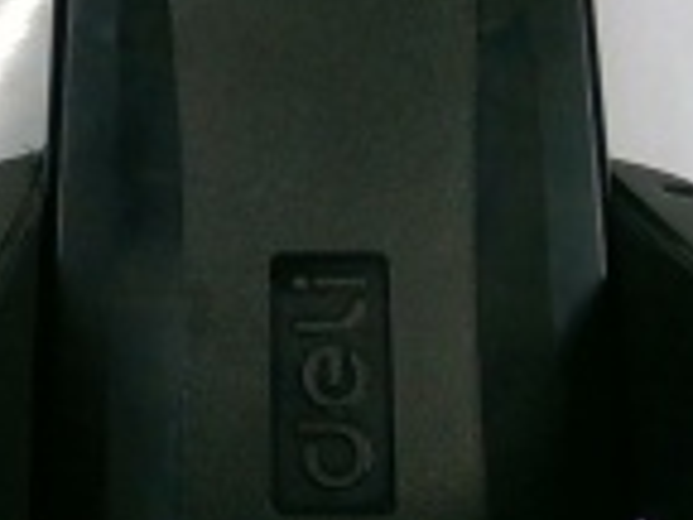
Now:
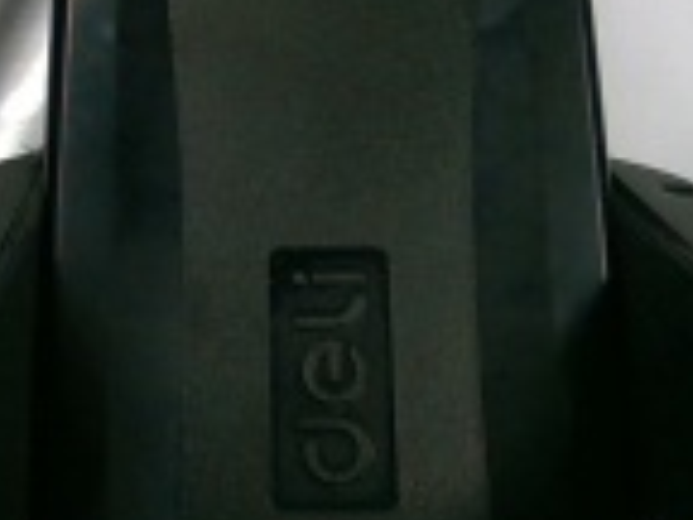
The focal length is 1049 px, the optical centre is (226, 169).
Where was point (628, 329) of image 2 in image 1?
on the gripper
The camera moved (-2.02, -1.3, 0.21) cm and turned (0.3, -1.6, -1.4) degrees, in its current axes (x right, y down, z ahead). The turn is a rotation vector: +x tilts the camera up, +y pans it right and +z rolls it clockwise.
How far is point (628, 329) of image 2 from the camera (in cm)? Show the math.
In image 1: it moves with the camera, so can't triangulate
Estimated depth ≈ 8.0 cm
